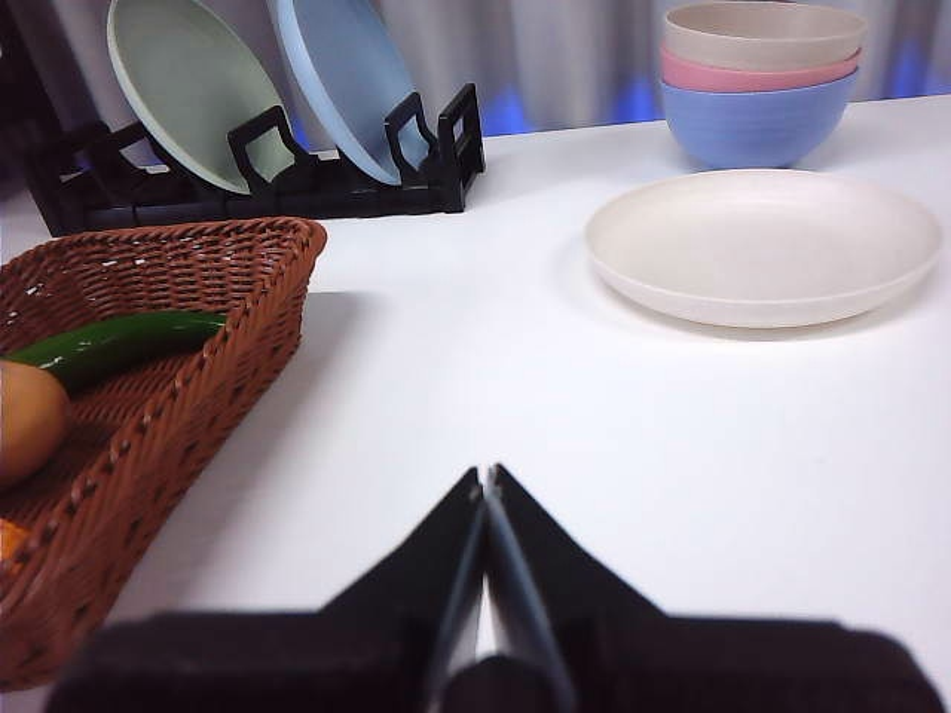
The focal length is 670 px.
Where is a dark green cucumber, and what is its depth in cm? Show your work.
Position in the image: (83, 355)
Opposite edges: (108, 319), (125, 368)
Apparent size = √((125 − 108)² + (368 − 319)²) = 52 px
Physical size ≈ 2.8 cm
Depth = focal length × physical size / apparent size = 670 × 2.8 / 52 = 36.1 cm
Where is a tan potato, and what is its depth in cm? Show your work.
Position in the image: (34, 401)
Opposite edges: (34, 367), (34, 470)
Apparent size = 470 − 367 = 103 px
Physical size ≈ 4.5 cm
Depth = focal length × physical size / apparent size = 670 × 4.5 / 103 = 29.3 cm
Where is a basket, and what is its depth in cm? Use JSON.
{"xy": [150, 427], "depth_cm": 24.0}
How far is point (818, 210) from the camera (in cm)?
46.0
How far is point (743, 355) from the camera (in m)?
0.349
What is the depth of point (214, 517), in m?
0.295
